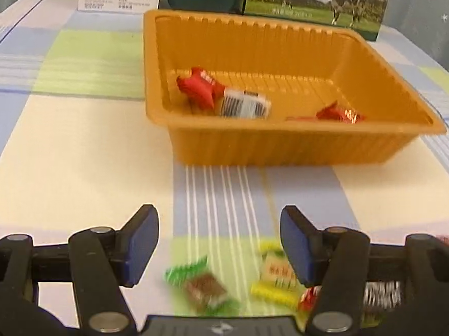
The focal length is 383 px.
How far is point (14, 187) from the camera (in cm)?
26.0
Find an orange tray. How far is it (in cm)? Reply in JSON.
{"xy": [385, 83], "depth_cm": 40.3}
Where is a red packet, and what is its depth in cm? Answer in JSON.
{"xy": [198, 85], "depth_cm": 37.5}
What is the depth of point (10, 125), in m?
0.317
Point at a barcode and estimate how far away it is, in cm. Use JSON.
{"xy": [244, 104], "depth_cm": 36.9}
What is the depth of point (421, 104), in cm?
34.9
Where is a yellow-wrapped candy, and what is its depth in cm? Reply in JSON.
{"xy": [276, 272], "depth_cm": 22.7}
